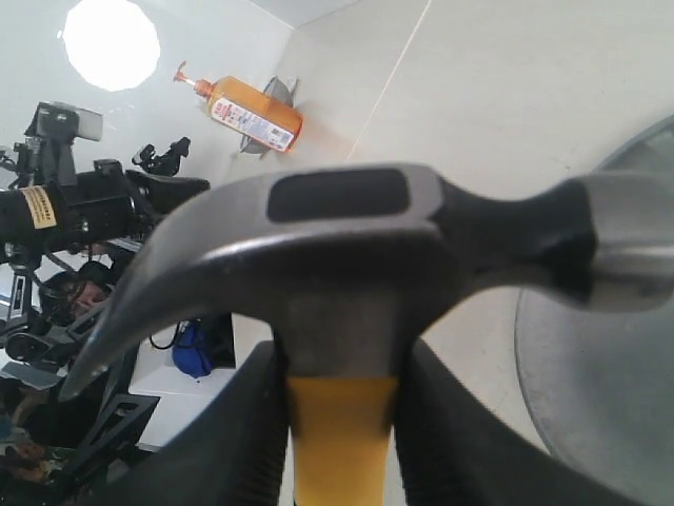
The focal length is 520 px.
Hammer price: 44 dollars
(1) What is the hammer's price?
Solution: The hammer's price is 44 dollars.
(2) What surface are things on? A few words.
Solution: A pale, white tabletop
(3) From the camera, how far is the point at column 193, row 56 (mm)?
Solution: 1759 mm
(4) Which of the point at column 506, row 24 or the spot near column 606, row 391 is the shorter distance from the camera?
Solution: The spot near column 606, row 391
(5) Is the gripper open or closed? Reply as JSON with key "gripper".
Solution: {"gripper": "closed"}
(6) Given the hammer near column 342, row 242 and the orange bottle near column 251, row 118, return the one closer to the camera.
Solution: The hammer
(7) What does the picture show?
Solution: A gripper holds a hammer up close to the camera above a pale surface, with an orange pump bottle and dark robotic equipment in the background.
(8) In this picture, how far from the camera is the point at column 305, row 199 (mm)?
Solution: 75 mm
